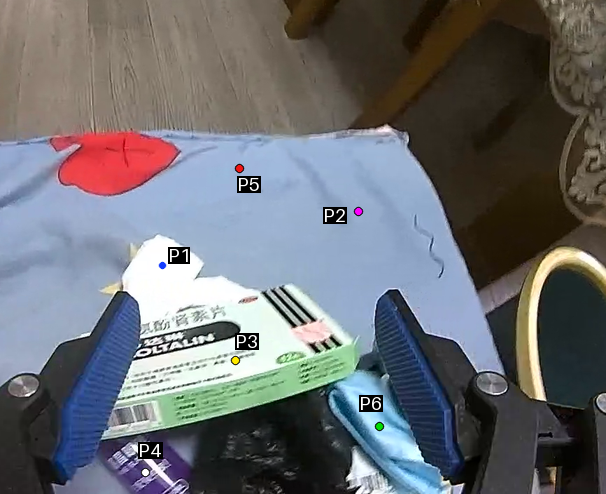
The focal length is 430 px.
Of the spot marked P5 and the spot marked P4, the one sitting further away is the spot marked P5.
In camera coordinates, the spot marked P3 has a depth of 7.4 inches.
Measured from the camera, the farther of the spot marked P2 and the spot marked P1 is the spot marked P2.
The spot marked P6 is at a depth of 7.7 inches.
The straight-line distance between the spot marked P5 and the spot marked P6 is 8.1 inches.
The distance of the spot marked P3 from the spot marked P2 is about 7.4 inches.
